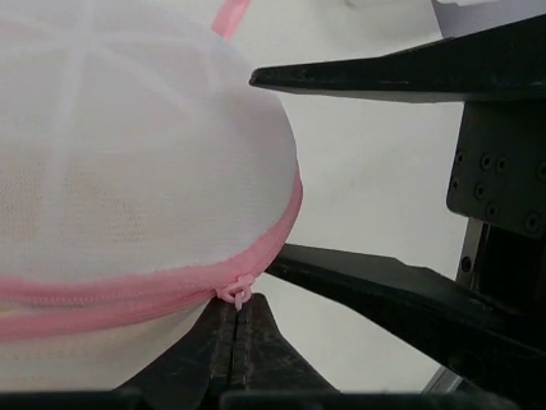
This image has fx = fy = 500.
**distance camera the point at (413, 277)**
Maybe 6.0in.

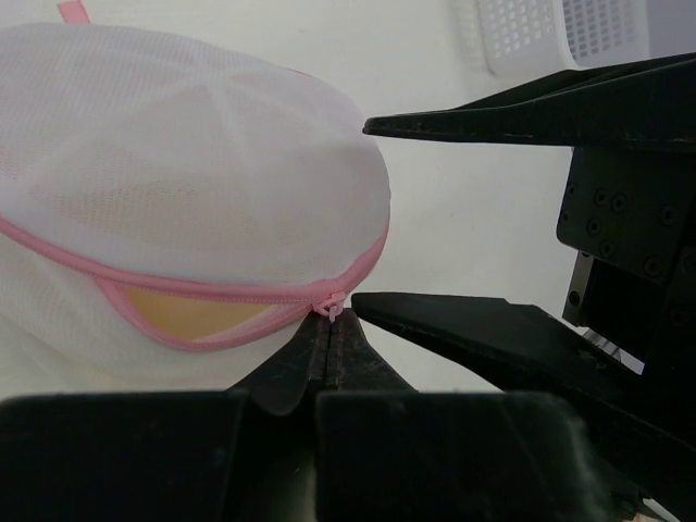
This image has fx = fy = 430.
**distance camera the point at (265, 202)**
Maybe 6.7in.

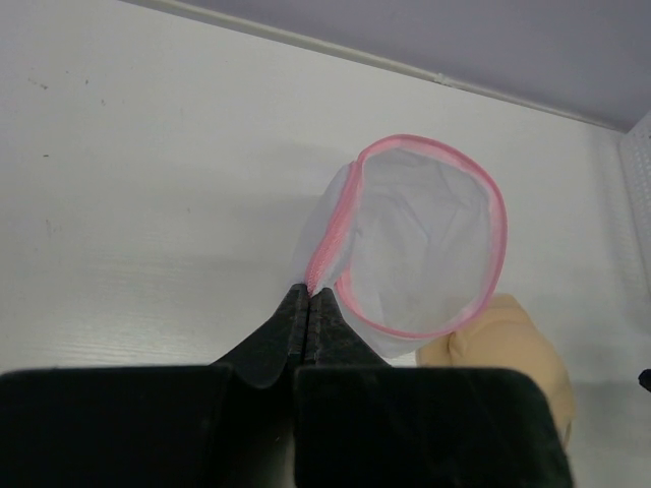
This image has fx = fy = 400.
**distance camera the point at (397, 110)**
Maybe 20.1in.

